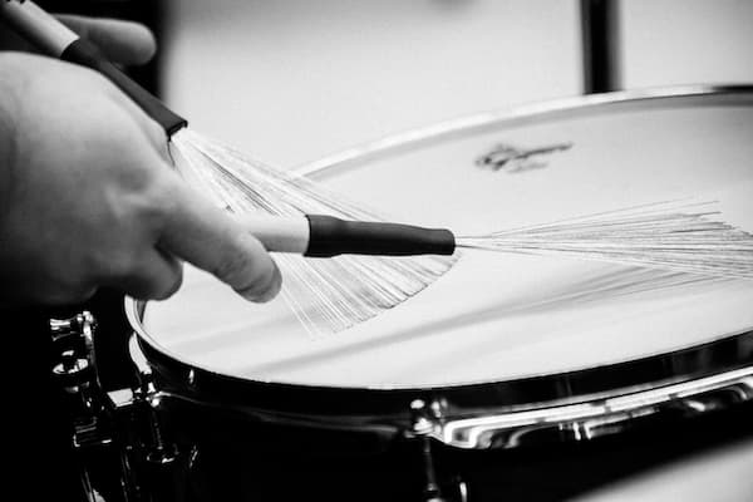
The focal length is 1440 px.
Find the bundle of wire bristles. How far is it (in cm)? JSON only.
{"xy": [301, 275], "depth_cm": 61.1}
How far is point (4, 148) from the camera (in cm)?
49.9
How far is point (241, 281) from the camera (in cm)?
53.5
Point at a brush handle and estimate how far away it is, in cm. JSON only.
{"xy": [345, 237], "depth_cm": 55.3}
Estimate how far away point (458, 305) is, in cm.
60.4
